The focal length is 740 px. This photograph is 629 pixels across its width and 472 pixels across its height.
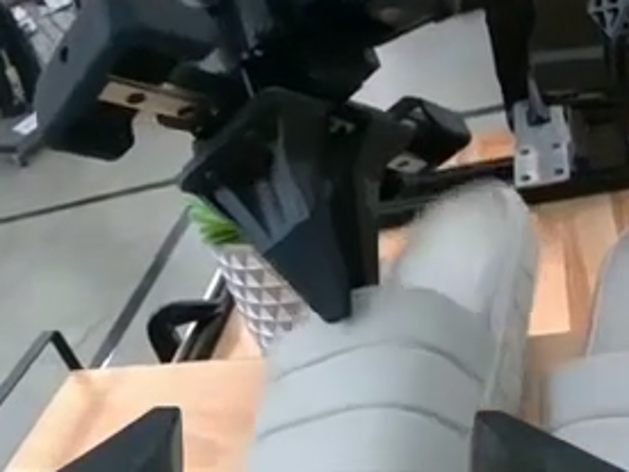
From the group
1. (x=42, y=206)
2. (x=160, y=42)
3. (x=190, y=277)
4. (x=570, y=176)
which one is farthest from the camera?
(x=42, y=206)

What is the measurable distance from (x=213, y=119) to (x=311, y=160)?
0.124 ft

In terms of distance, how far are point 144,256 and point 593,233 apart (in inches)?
90.43

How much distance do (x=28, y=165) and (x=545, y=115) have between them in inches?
151.69

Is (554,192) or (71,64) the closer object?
(71,64)

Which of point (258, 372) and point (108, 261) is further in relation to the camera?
point (108, 261)

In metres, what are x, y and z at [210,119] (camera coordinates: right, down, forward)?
(-0.037, -0.041, 0.266)

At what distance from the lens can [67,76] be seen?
0.227 m

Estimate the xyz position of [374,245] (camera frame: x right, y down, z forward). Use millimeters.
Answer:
(22, 4, 285)

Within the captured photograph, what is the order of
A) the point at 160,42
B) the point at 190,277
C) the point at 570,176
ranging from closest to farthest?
1. the point at 160,42
2. the point at 570,176
3. the point at 190,277

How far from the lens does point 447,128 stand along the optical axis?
33.7cm

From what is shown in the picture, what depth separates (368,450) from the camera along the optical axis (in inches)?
8.99

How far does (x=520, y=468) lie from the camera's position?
8.9cm

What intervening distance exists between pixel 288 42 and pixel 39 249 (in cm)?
309.1

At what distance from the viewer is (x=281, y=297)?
1.940 feet

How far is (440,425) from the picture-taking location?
237 millimetres

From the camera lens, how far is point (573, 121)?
714mm

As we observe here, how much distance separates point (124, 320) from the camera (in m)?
2.430

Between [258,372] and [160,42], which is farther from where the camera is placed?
[258,372]

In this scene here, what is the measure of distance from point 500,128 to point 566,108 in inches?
7.13

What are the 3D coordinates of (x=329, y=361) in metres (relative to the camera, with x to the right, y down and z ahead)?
(0.005, 0.043, 0.253)

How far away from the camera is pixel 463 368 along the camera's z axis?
25.2 cm

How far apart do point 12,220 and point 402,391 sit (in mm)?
3649
